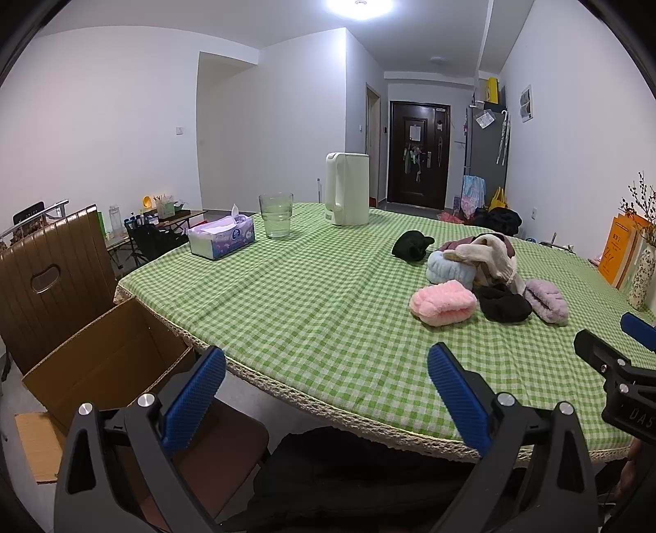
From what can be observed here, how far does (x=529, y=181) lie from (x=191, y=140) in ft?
11.52

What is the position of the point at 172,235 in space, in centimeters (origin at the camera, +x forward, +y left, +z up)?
(148.2, 104.8, 28.0)

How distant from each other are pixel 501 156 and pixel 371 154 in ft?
7.16

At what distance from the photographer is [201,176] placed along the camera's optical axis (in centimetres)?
371.3

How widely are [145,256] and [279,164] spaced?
225.8cm

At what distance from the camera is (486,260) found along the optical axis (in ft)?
1.10

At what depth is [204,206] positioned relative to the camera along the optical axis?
12.992 feet

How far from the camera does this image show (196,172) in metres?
2.49

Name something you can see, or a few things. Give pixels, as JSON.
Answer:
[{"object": "brown chair", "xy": [49, 271]}]

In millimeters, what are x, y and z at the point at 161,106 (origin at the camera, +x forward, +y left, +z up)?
(1741, 1700, 1768)

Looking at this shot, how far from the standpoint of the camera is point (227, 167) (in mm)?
3459

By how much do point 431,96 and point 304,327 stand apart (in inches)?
205.74

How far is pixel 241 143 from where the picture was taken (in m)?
3.20

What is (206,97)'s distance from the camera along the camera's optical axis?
9.988 feet

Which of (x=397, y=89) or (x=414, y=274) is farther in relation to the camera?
(x=397, y=89)

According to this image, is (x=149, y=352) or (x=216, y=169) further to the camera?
(x=216, y=169)

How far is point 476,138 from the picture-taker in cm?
237.5

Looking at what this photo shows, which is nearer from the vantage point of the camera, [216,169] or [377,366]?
[377,366]
